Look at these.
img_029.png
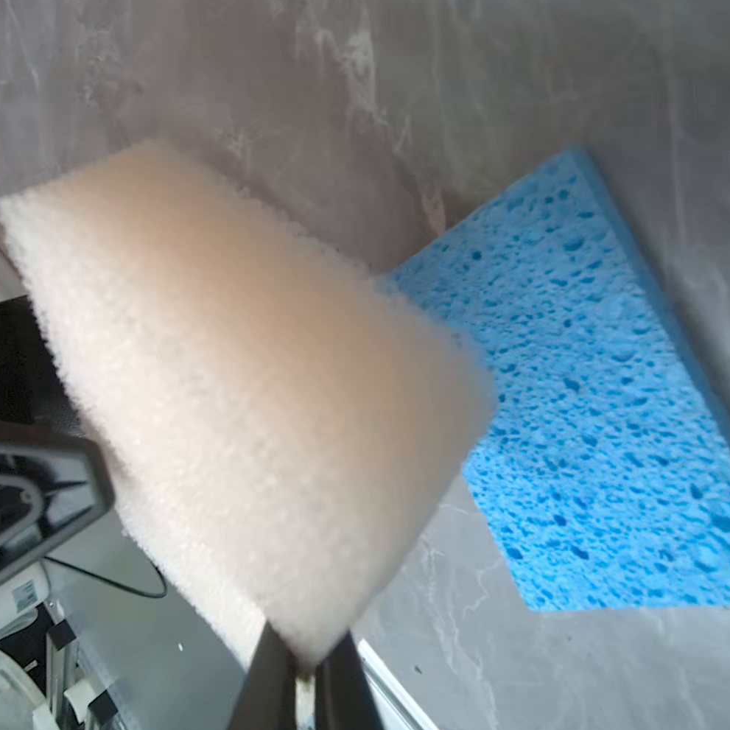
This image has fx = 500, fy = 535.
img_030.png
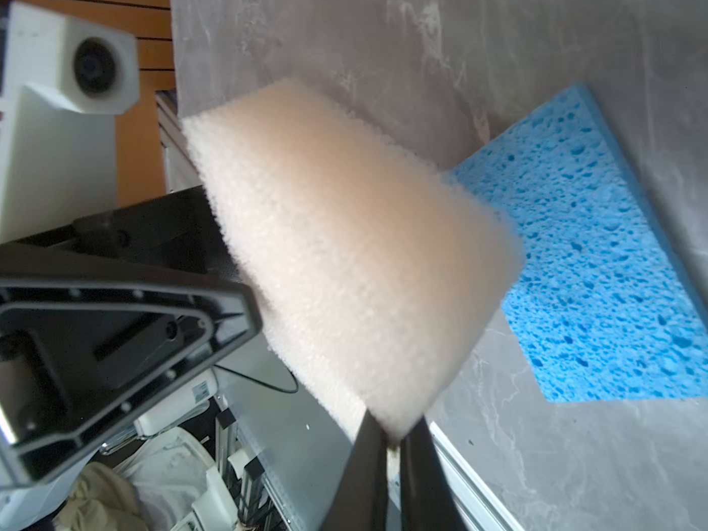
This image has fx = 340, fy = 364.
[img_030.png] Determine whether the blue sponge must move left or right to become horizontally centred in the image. Left.
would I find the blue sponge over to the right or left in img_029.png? Right.
